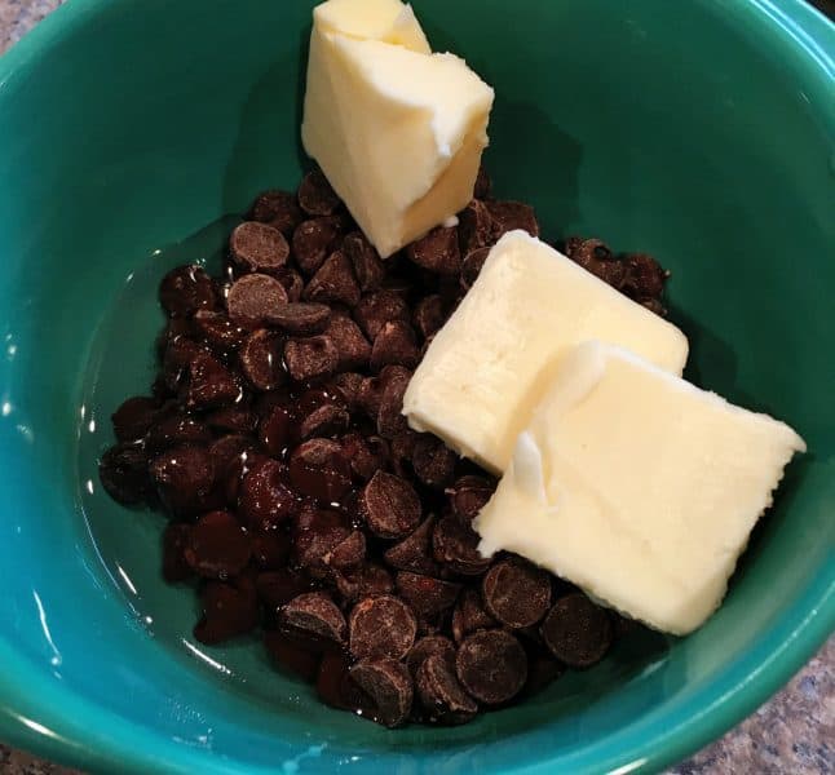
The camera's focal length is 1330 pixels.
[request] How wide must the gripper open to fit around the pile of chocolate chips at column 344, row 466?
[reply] 81mm wide.
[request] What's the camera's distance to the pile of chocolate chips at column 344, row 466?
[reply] I'd estimate 197mm.
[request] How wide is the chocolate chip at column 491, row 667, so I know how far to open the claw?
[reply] About 10mm.
